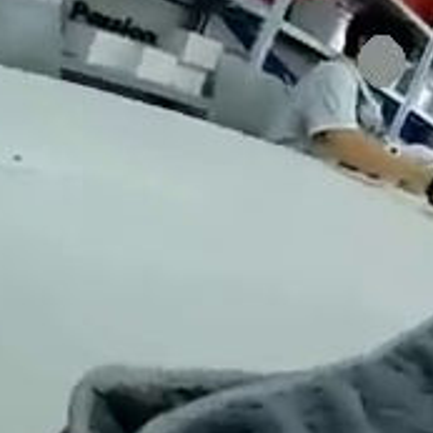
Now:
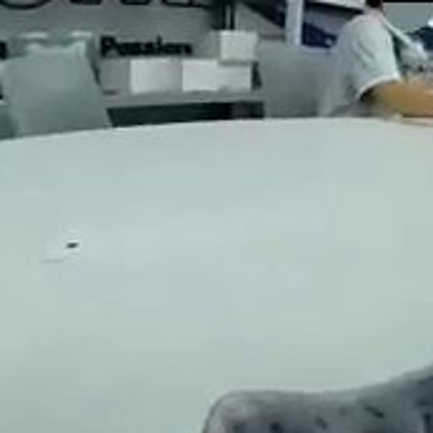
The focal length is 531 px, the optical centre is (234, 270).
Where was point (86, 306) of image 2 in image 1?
[23, 215]
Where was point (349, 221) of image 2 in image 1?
[276, 228]
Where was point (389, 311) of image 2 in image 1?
[305, 308]
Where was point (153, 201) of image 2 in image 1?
[98, 153]
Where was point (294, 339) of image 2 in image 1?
[216, 302]
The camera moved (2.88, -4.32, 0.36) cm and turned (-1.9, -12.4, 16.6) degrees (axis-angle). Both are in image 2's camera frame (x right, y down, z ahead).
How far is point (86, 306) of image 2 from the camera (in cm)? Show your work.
Match in image 1: (23, 215)
Lens distortion: too large to triangulate
Depth ≈ 36.9 cm
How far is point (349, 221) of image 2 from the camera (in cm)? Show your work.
Match in image 1: (276, 228)
Lens distortion: small
Corrected for the turn = (276, 228) rotated by (1.9, 12.4, -16.6) degrees = (377, 181)
Disparity in y = 181 - 221 = -40 px
Pixels from centre = 181 - 270 = -89 px
Depth = (focal length · move down - pixels from centre · move ahead) / disparity = (531 · (-4.32) - (-89) · 0.36) / (-40) = (-2293.92 - (-32.04)) / (-40) = -2261.88 / (-40) = 56.5 cm
